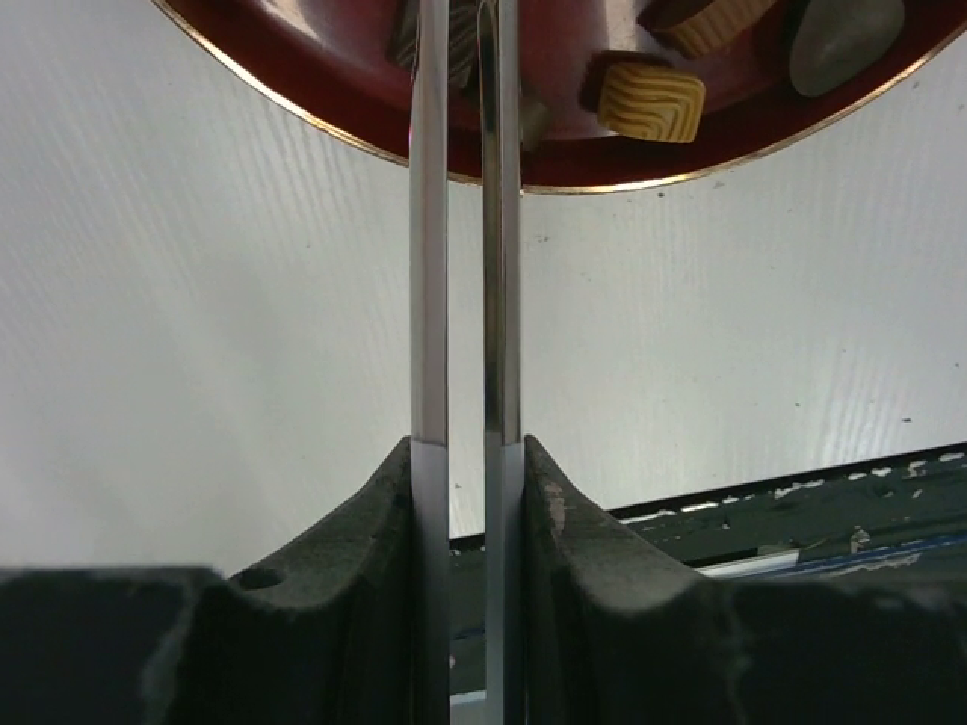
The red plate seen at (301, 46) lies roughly 13 centimeters from the fingertips.
